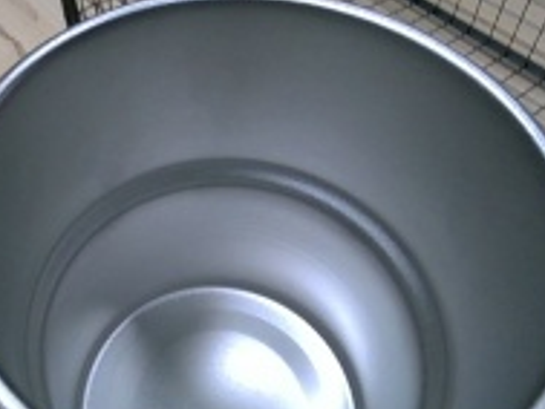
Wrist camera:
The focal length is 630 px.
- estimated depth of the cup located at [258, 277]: 123 mm
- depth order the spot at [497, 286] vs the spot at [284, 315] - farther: the spot at [284, 315]
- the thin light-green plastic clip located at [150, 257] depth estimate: no thin light-green plastic clip in this image
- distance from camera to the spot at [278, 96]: 98 mm
